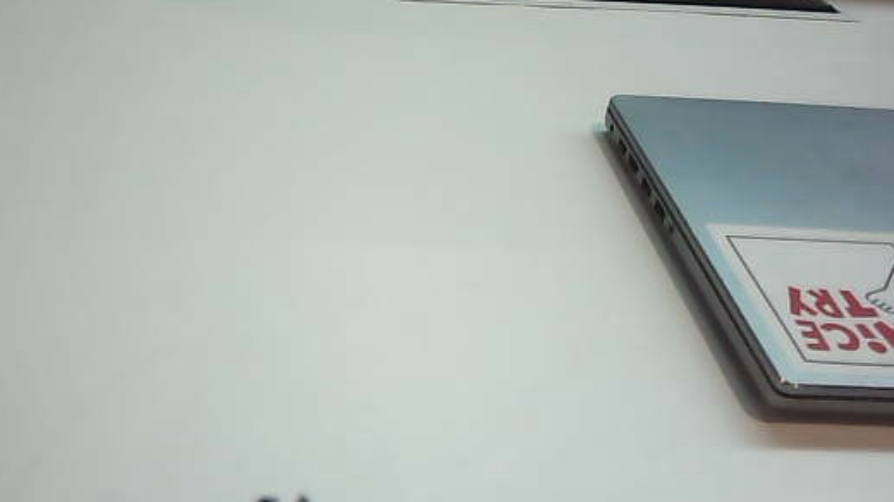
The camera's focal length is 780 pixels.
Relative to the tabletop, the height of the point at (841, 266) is 0.020m.
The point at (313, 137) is 0.000m above the tabletop.
